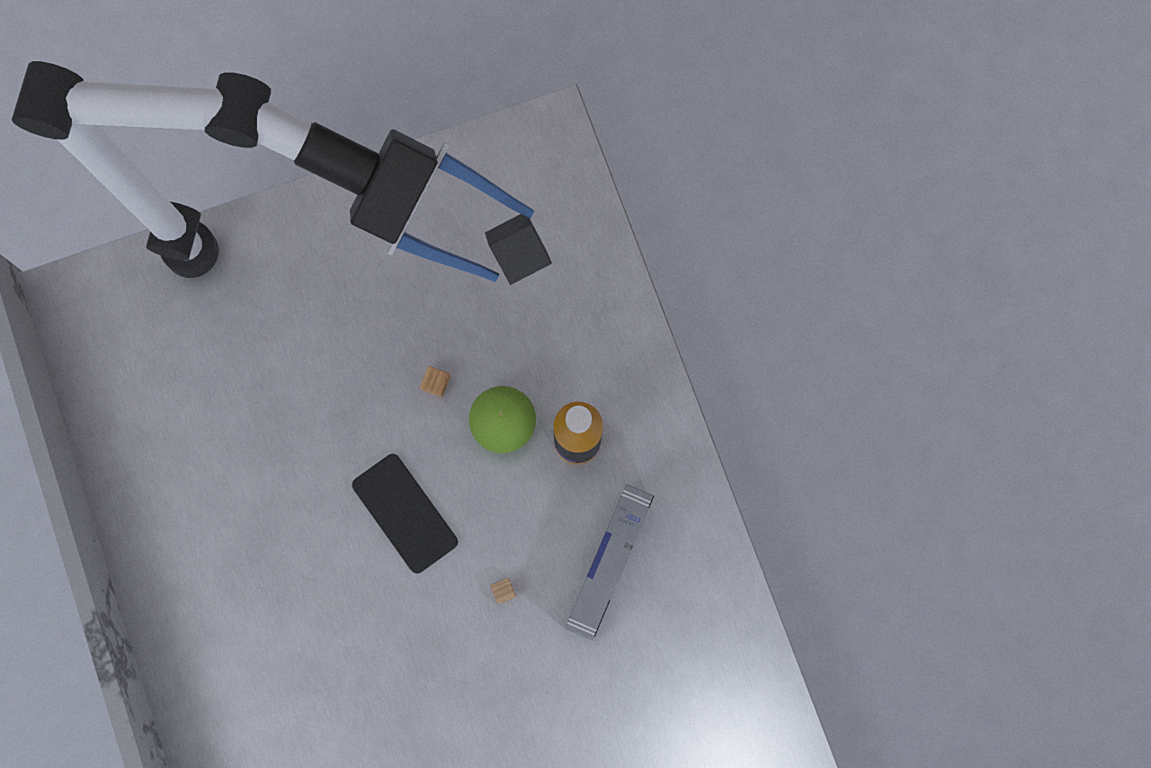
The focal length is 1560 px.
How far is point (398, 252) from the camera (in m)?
2.015
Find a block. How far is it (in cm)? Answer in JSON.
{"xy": [503, 591], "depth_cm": 190.8}
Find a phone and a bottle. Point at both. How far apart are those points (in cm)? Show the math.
Phone: at (405, 513), depth ~ 194.2 cm
Bottle: at (577, 433), depth ~ 181.7 cm
Offset across the image ~ 23.9 cm
Depth offset = 194.2 - 181.7 = 12.5 cm
Straight-line distance = sqrt(offset across the image**2 + depth offset**2) = sqrt(23.9**2 + 12.5**2) = 27.0 cm
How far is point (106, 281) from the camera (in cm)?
200.5
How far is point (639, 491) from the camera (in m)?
1.876
